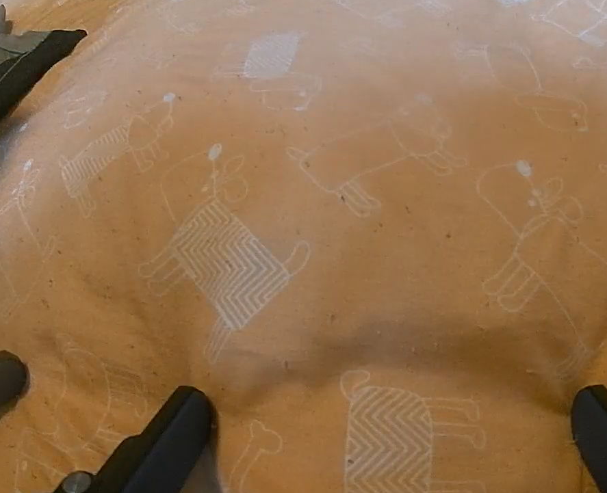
How far from the spot at [163, 221] is the sheet at pixel [392, 116]? A rough figure will do. My estimate is 0.09 meters.
Distance of the sheet at pixel [392, 116] from the lens? A rough figure will do. 0.15 meters from the camera.
Is it the spot at [105, 396] or the spot at [163, 221] that's farther from the camera? It would be the spot at [163, 221].
Between the spot at [217, 437] and the spot at [165, 70], what's closest to the camera? The spot at [217, 437] sits closer.
Estimate how far from the lens the spot at [24, 359] is. A rough figure will do. Depth: 0.13 meters.
What's the length of the vector from the spot at [165, 70] to the spot at [105, 396]? A rough figure will do. It's about 0.16 meters.
Camera distance of the spot at [287, 8]? A rough figure will do. Depth: 0.21 meters.
